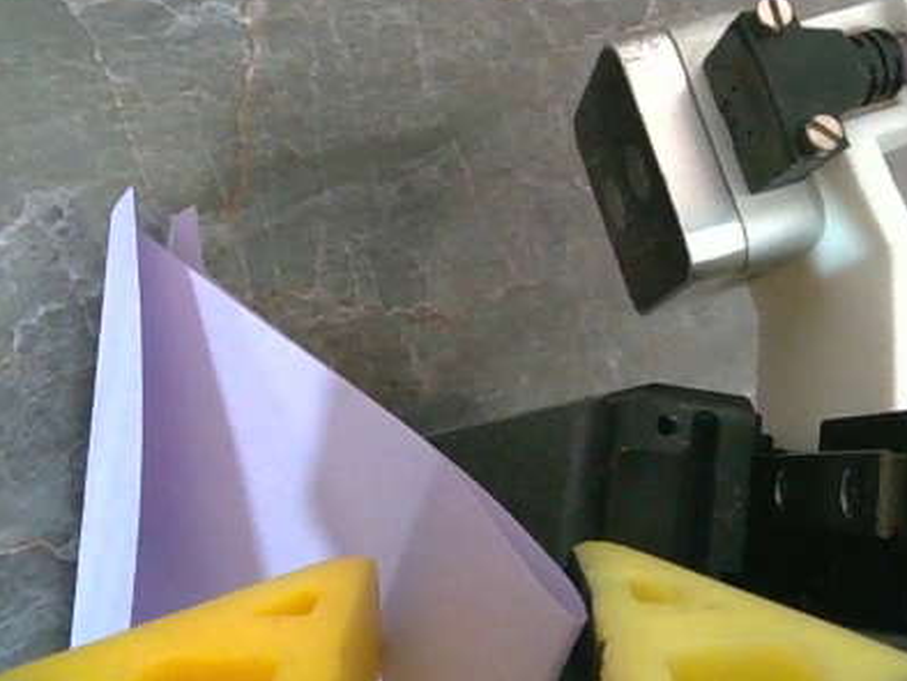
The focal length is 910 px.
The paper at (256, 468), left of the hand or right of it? left
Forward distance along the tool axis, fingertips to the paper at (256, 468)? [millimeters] 19
